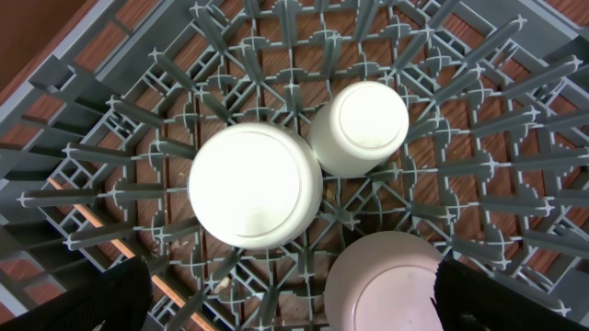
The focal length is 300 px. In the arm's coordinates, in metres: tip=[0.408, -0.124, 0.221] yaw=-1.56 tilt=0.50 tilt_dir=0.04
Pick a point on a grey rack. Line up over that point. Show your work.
Grey rack: pixel (535, 37)
Going straight down, the gripper lands at: (295, 222)
Offset right in the image ≈ 0.237 m
Offset up in the image ≈ 0.177 m
Image right, in the arm's axes = (cos(yaw), sin(yaw)) = (cos(-1.56), sin(-1.56)) = (0.011, -1.000)
Image up, in the arm's axes = (-sin(yaw), cos(yaw)) = (1.000, 0.011)
Move = offset right × image right + offset up × image up = 0.237 × (0.011, -1.000) + 0.177 × (1.000, 0.011) = (0.180, -0.235) m
New position = tip + move = (0.408, -0.124) + (0.180, -0.235) = (0.588, -0.359) m
Length of the move = √(0.180² + (-0.235)²) = 0.296 m
Lined up before the move (within 0.02 m)? 0.296 ≥ 0.02, so no
